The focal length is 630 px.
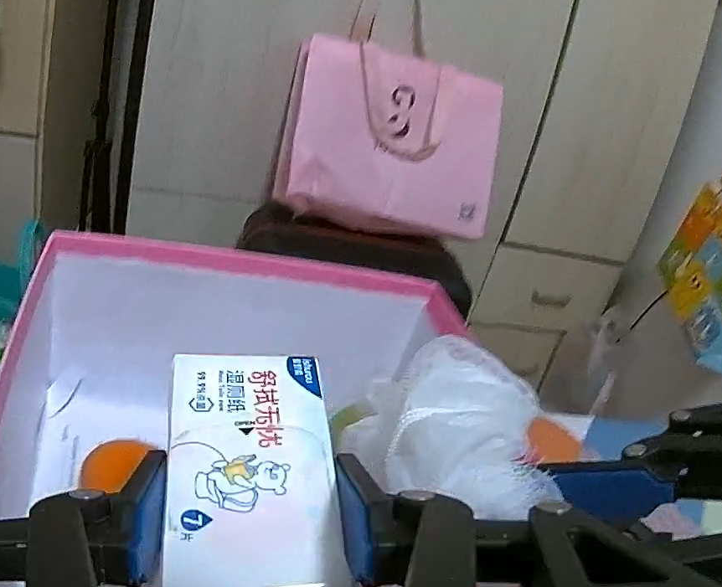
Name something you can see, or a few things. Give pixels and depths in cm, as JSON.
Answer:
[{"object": "open pink box", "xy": [239, 274], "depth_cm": 30.8}]

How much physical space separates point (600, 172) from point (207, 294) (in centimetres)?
105.8

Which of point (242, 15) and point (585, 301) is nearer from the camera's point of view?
point (242, 15)

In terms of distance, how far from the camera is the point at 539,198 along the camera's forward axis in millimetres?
1170

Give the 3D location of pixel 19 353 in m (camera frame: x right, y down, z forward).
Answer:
(-0.131, 0.023, 0.215)

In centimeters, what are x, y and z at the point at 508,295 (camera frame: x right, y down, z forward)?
(30.9, 0.1, 127.6)

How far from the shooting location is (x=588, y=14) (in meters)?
0.992

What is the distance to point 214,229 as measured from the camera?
1.042 m

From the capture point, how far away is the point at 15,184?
1.015 m

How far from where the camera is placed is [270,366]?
6.39 inches

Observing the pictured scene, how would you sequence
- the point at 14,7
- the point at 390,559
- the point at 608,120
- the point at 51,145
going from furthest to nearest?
1. the point at 608,120
2. the point at 51,145
3. the point at 14,7
4. the point at 390,559

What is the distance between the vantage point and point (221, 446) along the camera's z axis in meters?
0.140

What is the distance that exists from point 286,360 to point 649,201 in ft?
4.184

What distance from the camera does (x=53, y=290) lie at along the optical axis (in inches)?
11.22

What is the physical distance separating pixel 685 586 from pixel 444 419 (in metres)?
0.100

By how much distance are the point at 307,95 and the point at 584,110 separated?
0.548 meters

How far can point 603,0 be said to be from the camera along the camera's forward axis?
0.984 metres

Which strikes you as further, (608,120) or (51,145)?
(608,120)
